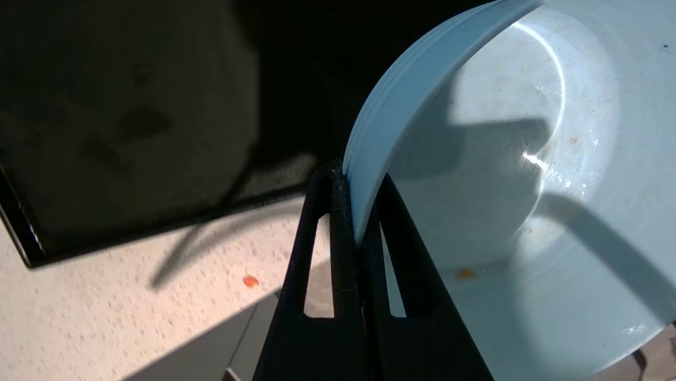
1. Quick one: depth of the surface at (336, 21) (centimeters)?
25.3
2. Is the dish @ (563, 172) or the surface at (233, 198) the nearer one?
dish @ (563, 172)
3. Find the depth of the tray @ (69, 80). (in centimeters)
26.9
